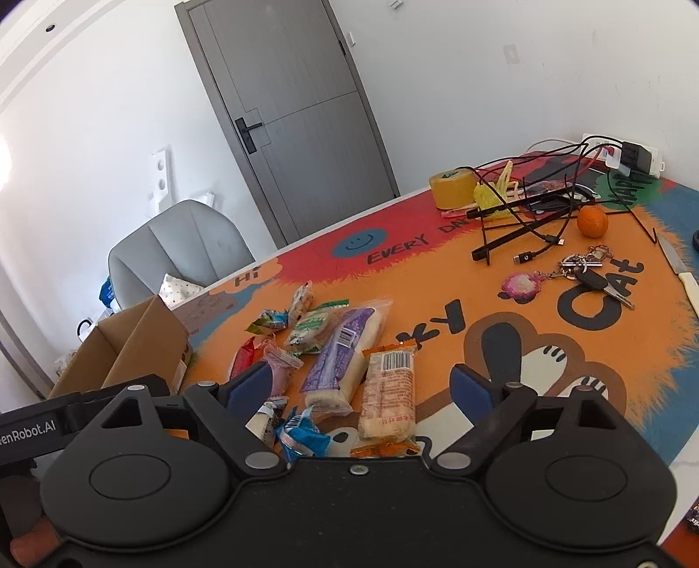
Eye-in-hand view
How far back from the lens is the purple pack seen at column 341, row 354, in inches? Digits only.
10.6
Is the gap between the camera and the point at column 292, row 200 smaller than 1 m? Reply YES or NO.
NO.
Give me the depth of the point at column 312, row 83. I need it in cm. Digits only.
163.7
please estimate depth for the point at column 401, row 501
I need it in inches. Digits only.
1.8
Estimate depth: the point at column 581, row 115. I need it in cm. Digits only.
51.4
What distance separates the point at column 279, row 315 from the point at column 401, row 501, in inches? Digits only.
14.0
